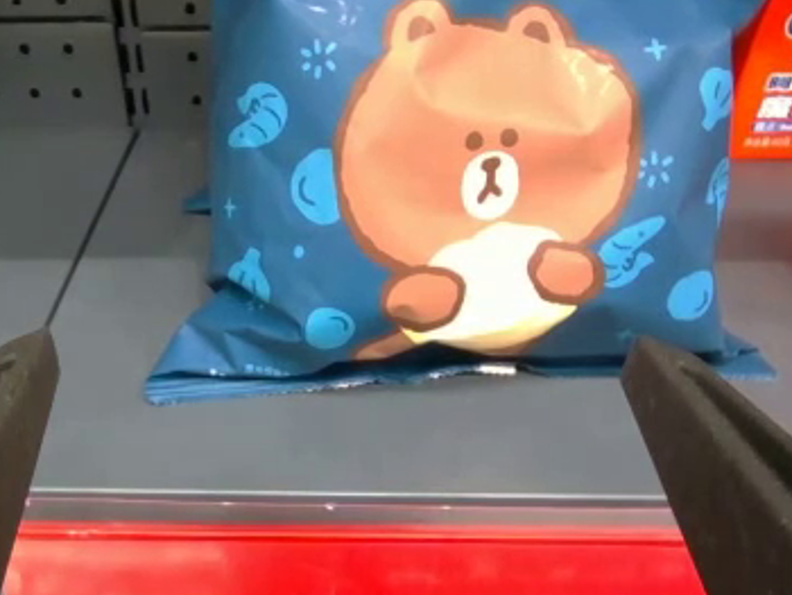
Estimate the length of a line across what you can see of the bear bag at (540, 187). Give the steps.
Actual size ≈ 16.0 cm
Edges: (211, 187), (727, 187)
Size in the image = 727 - 211 = 516 px
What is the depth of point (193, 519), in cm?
21.8
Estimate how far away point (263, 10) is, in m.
0.206
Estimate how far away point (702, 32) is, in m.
0.210
